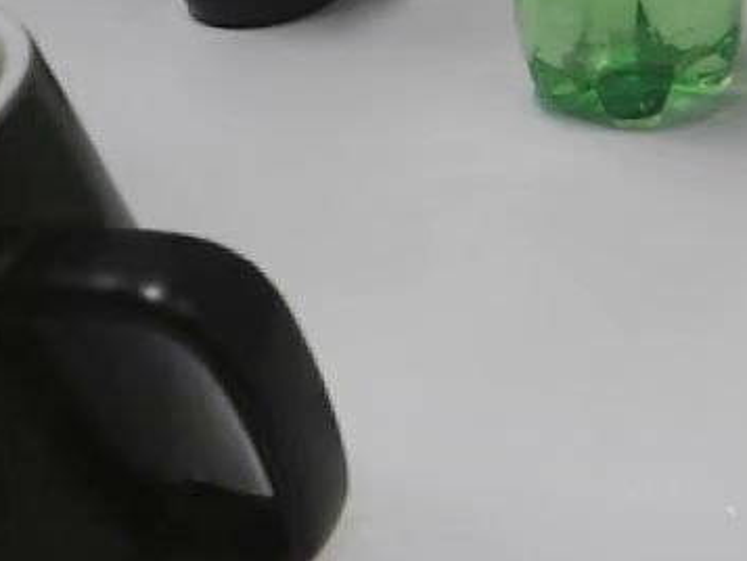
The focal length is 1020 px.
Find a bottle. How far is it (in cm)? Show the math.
Position in the image: (628, 42)
Endpoints: (524, 42), (739, 42)
Apparent span = 739 - 524 = 215 px
Physical span ~ 5.7 cm
Depth = focal length * physical span / apparent span = 1020 * 5.7 / 215 = 27.0 cm
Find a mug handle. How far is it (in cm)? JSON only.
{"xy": [183, 285], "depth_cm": 11.2}
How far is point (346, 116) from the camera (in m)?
0.296
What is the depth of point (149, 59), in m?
0.340
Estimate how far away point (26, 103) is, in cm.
12.2
